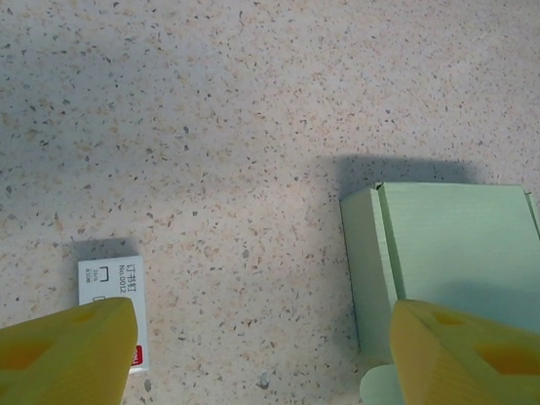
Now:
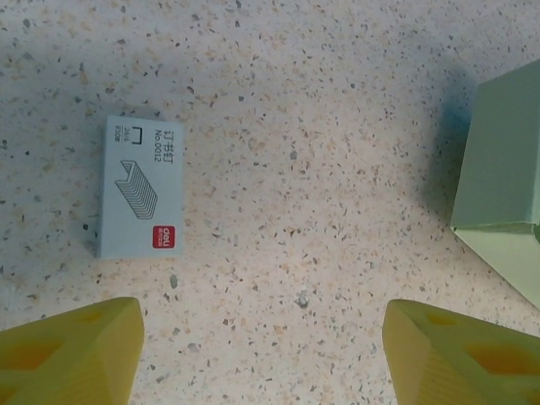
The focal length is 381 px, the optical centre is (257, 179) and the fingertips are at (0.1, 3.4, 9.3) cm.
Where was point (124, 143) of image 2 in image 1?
[94, 283]
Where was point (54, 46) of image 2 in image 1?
[32, 203]
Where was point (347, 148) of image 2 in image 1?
[295, 237]
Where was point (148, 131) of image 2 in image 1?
[113, 268]
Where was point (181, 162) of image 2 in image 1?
[143, 288]
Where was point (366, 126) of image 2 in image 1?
[312, 213]
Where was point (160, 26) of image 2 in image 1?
[119, 166]
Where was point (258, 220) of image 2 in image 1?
[218, 317]
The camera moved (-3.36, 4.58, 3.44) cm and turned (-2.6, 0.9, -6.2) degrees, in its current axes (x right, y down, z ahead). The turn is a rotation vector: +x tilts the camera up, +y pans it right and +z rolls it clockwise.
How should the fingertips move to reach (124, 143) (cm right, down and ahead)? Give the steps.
Same point in image 1: (94, 283)
Lens distortion: small
Without the rotation = (94, 283) rotated by (2.6, -0.9, 6.2) degrees = (79, 247)
Shift in y = 247 - 143 = 104 px
Pixels from centre = 247 - 179 = 68 px
Depth = (focal length * move down - pixels from centre * move ahead) / shift = (381 * 4.58 - 68 * 3.44) / 104 = (1744.98 - 233.92) / 104 = 1511.06 / 104 = 14.5 cm
Right of the camera = (x - centre x) * depth / focal length = (124 - 257) * 14.5 / 381 = -5.1 cm
Down from the camera = (y - centre y) * depth / focal length = (143 - 179) * 14.5 / 381 = -1.4 cm
Offset = (right, down, depth) - fingertips = (-5.1, -1.4, 14.5) - (0.1, 3.4, 9.3) = (-5.2, -4.8, 5.2) cm
Between the fingers? no
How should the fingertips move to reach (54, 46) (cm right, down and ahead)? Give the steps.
Same point in image 1: (32, 203)
Lens distortion: small
Without the rotation = (32, 203) rotated by (2.6, -0.9, 6.2) degrees = (24, 161)
Shift in y = 161 - 46 = 115 px
Pixels from centre = 161 - 179 = -18 px
Depth = (focal length * move down - pixels from centre * move ahead) / shift = (381 * 4.58 - (-18) * 3.44) / 115 = (1744.98 - (-61.92)) / 115 = 1806.9 / 115 = 15.7 cm
Right of the camera = (x - centre x) * depth / focal length = (54 - 257) * 15.7 / 381 = -8.4 cm
Down from the camera = (y - centre y) * depth / focal length = (46 - 179) * 15.7 / 381 = -5.5 cm
Offset = (right, down, depth) - fingertips = (-8.4, -5.5, 15.7) - (0.1, 3.4, 9.3) = (-8.5, -8.9, 6.4) cm
Between the fingers? no
